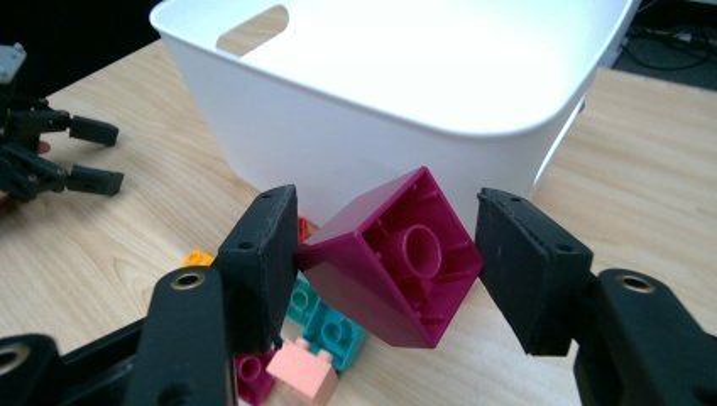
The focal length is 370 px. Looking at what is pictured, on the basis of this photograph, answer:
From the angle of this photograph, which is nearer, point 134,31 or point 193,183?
point 193,183

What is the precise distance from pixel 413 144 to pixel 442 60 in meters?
0.201

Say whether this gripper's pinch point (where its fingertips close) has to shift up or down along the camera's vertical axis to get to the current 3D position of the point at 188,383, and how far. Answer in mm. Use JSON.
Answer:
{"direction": "down", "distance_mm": 17}

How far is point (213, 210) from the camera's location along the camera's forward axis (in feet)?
1.049

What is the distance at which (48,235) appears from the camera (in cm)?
32.0

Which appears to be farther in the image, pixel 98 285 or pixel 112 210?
pixel 112 210

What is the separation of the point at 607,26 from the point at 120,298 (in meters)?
0.372

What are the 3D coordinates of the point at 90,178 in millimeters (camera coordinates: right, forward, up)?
(-233, 319, 21)

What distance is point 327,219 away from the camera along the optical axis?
0.258 m

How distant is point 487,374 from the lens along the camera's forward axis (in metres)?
0.214

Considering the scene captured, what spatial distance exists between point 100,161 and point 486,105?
38.7cm

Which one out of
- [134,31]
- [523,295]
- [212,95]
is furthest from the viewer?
[134,31]

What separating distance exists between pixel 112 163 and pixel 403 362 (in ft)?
1.142

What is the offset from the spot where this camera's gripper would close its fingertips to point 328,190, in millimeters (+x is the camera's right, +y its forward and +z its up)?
(-26, 113, 14)

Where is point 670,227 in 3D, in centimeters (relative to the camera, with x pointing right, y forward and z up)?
(22.9, 26.7, -1.8)

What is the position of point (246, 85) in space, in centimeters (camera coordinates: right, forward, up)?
(-6.0, 19.6, 6.3)

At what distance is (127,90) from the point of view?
46.8cm

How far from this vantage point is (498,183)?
0.152 meters

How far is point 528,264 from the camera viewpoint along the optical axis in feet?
0.249

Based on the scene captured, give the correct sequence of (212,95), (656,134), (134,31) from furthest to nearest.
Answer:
(134,31)
(656,134)
(212,95)

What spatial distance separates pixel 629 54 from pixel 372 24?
1.783 m

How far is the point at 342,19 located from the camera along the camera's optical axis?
0.346 meters

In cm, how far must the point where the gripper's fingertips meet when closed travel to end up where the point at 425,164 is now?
5.2

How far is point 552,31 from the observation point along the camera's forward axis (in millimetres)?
248

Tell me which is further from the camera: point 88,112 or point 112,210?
point 88,112

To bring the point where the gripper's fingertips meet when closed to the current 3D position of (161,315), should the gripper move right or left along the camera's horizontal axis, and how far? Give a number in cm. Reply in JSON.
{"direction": "left", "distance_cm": 4.0}
